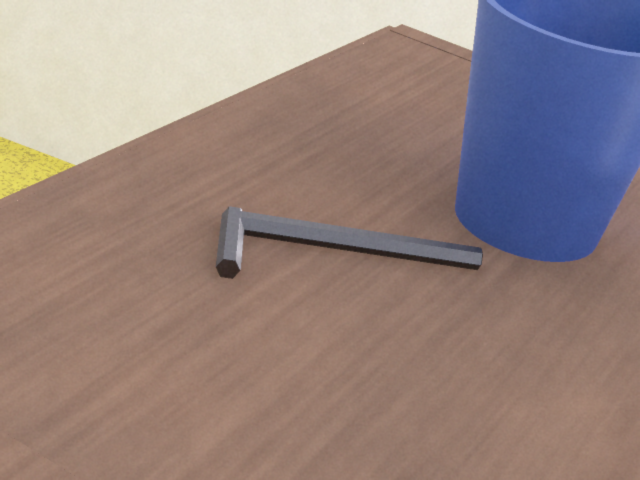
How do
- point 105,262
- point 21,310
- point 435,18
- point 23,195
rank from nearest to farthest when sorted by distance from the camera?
1. point 21,310
2. point 105,262
3. point 23,195
4. point 435,18

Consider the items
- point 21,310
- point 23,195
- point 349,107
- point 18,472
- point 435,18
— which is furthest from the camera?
point 435,18

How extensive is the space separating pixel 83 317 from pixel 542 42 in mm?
150

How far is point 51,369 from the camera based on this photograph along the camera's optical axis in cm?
29.0

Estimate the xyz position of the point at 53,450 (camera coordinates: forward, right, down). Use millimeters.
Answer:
(266, -60, 47)

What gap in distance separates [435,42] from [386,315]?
0.760 feet

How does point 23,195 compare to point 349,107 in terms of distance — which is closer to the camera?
point 23,195

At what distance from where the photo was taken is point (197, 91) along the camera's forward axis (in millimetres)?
3141

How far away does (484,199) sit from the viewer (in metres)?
0.379

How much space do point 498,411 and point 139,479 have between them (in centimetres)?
9.8

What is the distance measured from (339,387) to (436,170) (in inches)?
5.54

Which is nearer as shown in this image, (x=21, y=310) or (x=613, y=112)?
(x=21, y=310)

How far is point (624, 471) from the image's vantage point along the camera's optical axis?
297 mm

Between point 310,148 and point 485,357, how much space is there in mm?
124

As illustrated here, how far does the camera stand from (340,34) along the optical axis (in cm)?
291.3

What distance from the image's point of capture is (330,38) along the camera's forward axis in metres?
2.928

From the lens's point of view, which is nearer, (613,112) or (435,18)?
(613,112)

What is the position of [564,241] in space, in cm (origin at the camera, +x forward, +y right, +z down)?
(37.8, 7.8, 0.0)

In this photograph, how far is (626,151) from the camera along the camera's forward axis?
0.360 metres

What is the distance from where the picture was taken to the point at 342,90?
473 millimetres

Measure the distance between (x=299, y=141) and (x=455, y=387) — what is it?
14.1 centimetres

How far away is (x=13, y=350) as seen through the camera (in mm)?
294

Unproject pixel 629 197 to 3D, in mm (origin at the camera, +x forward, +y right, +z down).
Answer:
(435, 114, -16)
